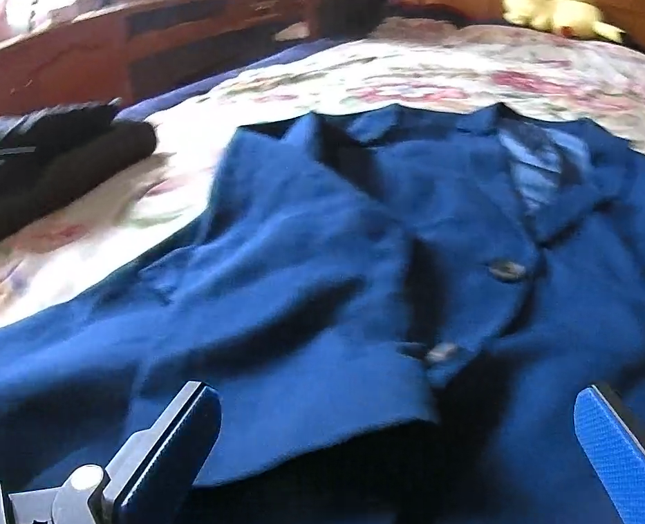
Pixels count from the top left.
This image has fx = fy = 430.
Q: How far are the surface at column 489, row 0 and the surface at column 393, row 118 from each other?
A: 56.7 inches
Q: How far into the scene is the surface at column 536, row 455, counting from the camera?
A: 5.5 inches
Q: Next: the surface at column 489, row 0 or the surface at column 136, row 27, which is closer to the camera?
A: the surface at column 136, row 27
Q: What's the z-distance of the surface at column 218, row 247 from the camera?
A: 10.6 inches
Q: What's the depth to the surface at column 590, row 233?
A: 10.7 inches
Q: Need the closer of the surface at column 113, row 381 and the surface at column 393, row 118 to the camera.
A: the surface at column 113, row 381
Q: How far is the surface at column 218, row 247 from the surface at column 113, row 381?
A: 4.5 inches
